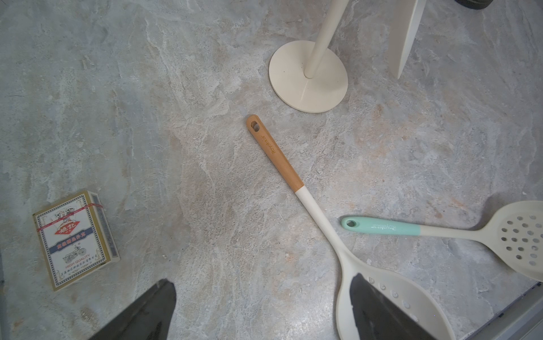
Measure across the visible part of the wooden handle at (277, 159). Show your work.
Actual size ≈ 12.0 cm
Opposite edges: (249, 117), (298, 189)
Size in pixels = sqrt((298 - 249)^2 + (189 - 117)^2) = 87 px
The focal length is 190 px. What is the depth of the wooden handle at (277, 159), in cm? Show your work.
Depth = focal length * actual size / size in pixels = 190 * 12.0 / 87 = 26.2 cm
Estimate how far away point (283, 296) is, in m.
0.24
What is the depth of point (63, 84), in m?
0.28
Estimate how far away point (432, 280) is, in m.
0.26
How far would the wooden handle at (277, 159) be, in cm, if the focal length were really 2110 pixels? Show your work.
Depth = focal length * actual size / size in pixels = 2110 * 12.0 / 87 = 291.0 cm
